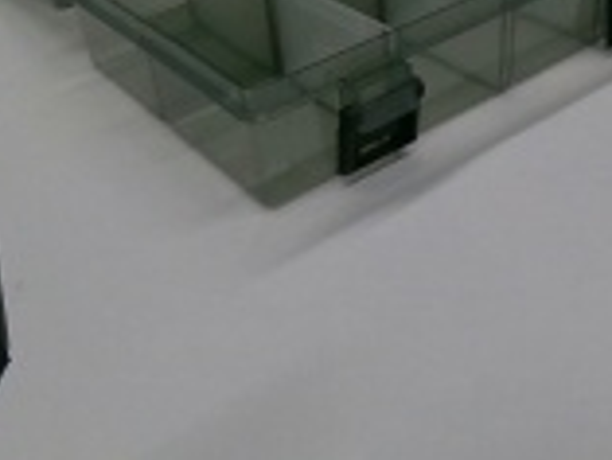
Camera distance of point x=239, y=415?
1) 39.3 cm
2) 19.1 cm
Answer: 2) 19.1 cm
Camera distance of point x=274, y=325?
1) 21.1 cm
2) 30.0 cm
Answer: 1) 21.1 cm
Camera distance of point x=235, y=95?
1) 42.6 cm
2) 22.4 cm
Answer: 2) 22.4 cm
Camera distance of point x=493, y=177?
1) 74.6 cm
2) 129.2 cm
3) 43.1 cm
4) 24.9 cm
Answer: 4) 24.9 cm
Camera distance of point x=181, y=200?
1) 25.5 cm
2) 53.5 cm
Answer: 1) 25.5 cm
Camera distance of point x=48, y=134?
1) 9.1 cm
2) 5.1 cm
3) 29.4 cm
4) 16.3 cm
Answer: 3) 29.4 cm
